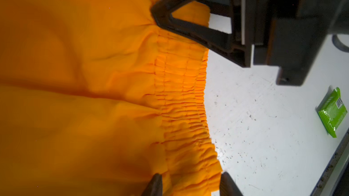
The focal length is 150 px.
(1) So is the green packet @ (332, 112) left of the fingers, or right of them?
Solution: I'm going with right.
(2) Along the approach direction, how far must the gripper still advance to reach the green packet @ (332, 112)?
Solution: 0.17 meters or so.
